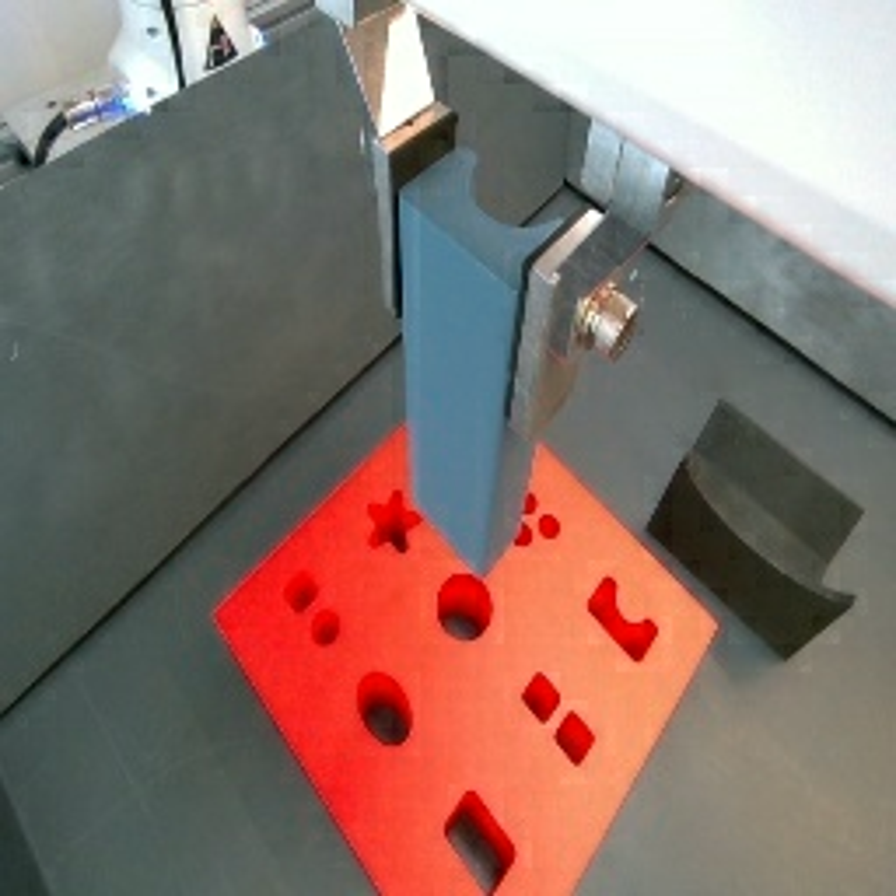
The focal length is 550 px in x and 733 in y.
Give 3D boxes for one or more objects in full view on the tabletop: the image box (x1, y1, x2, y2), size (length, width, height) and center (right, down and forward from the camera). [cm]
1. black curved block: [648, 402, 861, 658]; [11.8, 10.9, 6.3]; [23.6, 3.6, 41.5] cm

